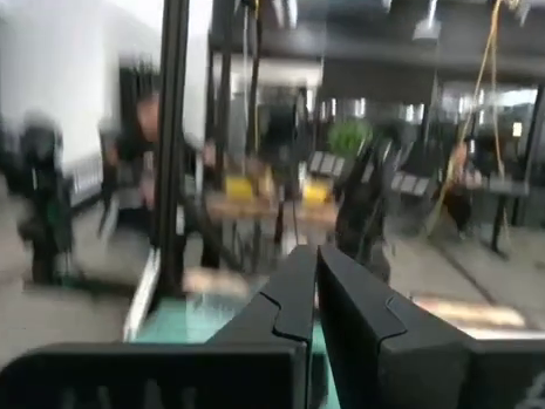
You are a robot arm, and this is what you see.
nearest pick (point (529, 300), point (94, 47))	point (529, 300)
point (522, 72) range from camera	3.35 m
depth excess of point (543, 39) over point (340, 343)	3.24 m
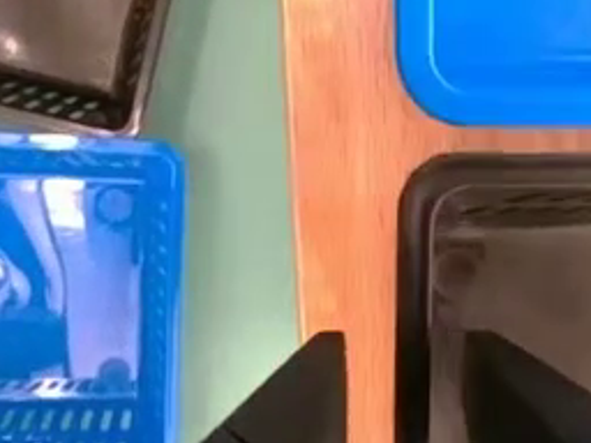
nearest pick (point (273, 181), point (176, 248))	point (176, 248)
point (264, 14) range from camera	0.29 m
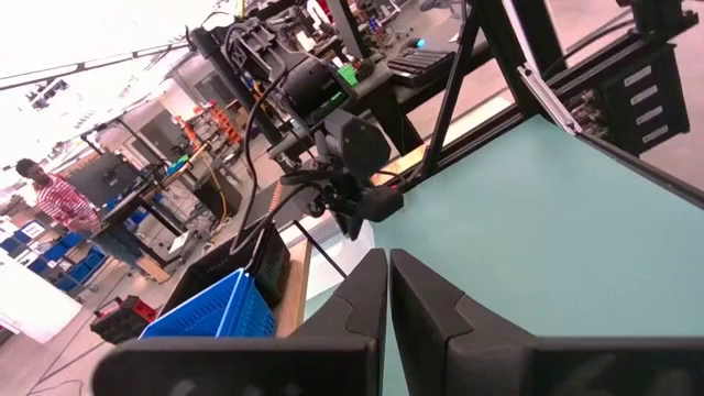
nearest pick (point (293, 76), point (473, 308))	point (473, 308)
point (513, 51) range from camera	0.61 m
